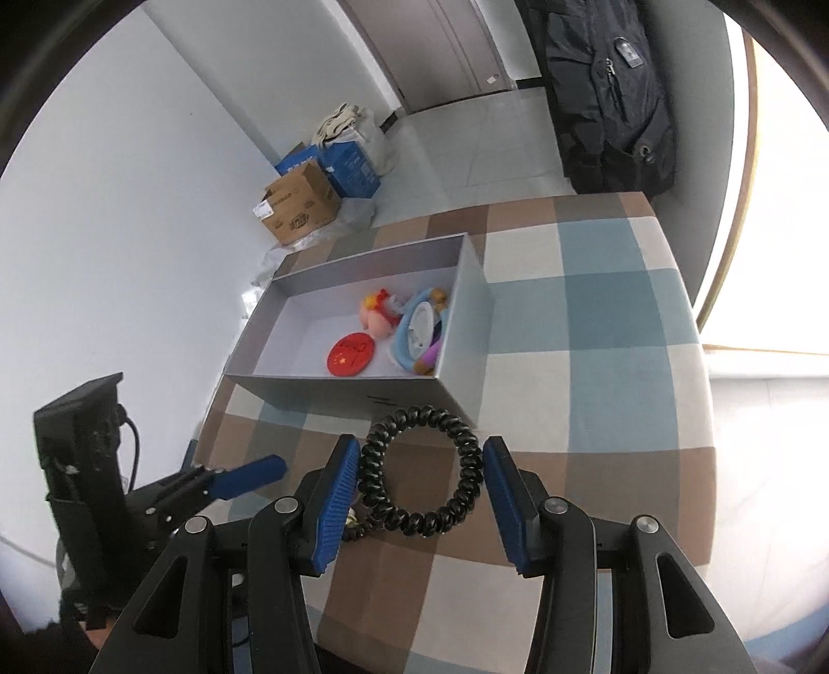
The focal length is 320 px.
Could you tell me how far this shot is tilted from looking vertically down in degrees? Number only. 43
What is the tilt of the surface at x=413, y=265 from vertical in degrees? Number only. 1
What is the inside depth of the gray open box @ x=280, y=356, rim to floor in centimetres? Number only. 6.0
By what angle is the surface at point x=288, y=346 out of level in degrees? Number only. 86
